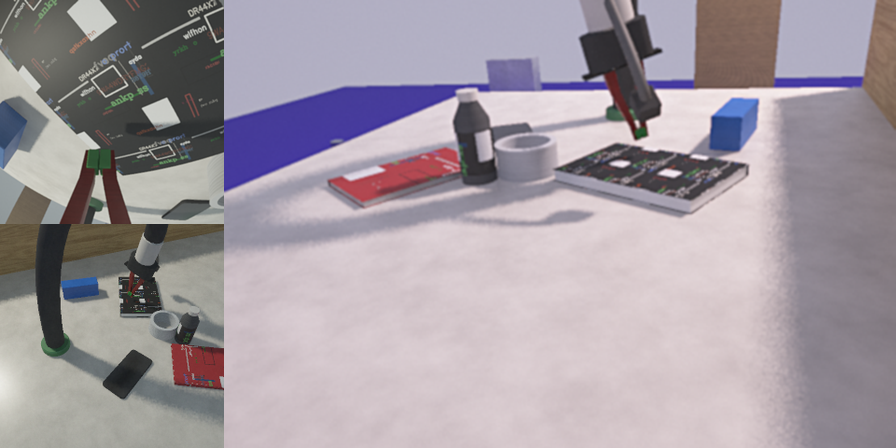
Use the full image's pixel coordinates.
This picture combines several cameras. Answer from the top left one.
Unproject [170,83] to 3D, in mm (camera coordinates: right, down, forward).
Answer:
(37, -18, 92)

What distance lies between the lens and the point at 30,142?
0.233 meters

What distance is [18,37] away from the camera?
0.311ft

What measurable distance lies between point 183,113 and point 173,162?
64mm

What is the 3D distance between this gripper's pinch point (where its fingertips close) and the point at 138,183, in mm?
149

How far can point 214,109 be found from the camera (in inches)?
3.67

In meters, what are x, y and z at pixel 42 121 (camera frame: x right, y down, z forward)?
(-0.089, 0.012, 0.184)

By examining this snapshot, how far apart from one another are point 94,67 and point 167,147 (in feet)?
0.301

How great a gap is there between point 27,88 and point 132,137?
0.410ft

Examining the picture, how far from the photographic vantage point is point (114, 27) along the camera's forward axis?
7.9 cm

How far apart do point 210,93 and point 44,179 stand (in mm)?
413

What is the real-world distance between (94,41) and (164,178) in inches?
7.86

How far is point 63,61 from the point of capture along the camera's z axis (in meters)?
0.101

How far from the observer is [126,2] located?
0.068 m

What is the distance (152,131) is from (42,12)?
0.400 feet

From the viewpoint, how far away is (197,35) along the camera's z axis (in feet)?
0.225

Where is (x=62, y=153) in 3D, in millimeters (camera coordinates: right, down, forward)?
(-75, 63, 221)

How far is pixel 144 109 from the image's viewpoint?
0.361 feet

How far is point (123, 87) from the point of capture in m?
0.103
